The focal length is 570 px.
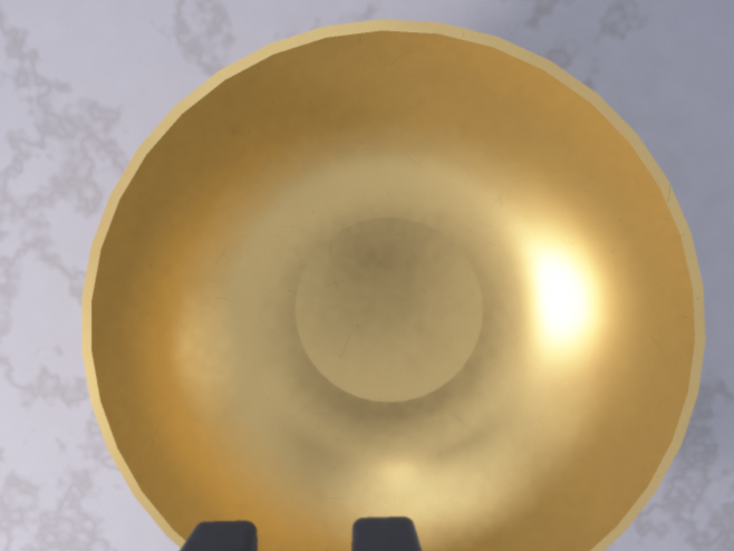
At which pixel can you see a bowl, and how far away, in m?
[395,308], 0.225 m

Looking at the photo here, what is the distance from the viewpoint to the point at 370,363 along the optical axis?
228mm

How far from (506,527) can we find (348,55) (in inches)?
6.51

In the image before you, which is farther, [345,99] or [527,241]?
[527,241]

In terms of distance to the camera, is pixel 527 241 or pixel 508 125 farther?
pixel 527 241

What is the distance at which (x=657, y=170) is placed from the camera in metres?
0.160

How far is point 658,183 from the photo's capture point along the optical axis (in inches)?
6.30

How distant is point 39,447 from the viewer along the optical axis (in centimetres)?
24.2

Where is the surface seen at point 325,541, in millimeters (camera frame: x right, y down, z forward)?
(-15, 95, 203)

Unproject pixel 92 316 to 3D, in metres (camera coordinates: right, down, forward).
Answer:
(-0.082, 0.012, 0.170)

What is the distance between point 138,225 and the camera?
0.180m

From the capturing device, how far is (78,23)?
0.727 ft

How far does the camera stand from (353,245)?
0.223m

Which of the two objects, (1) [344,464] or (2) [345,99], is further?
(1) [344,464]

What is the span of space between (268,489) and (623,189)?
15.9 cm

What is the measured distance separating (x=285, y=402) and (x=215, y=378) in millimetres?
29

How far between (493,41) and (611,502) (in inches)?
5.67

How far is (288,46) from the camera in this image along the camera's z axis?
0.523 feet
